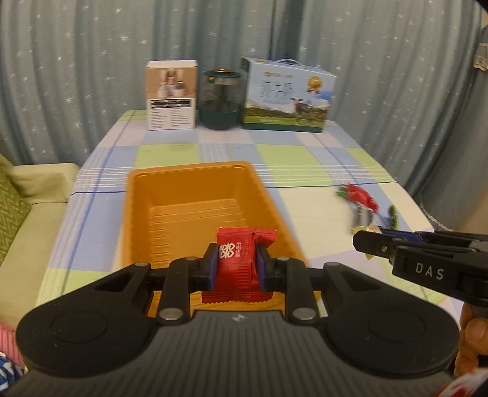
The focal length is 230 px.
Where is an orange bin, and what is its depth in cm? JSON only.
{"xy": [175, 211], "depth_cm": 38.4}
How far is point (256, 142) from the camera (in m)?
0.603
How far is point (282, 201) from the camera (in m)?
0.439
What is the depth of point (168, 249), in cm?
32.5
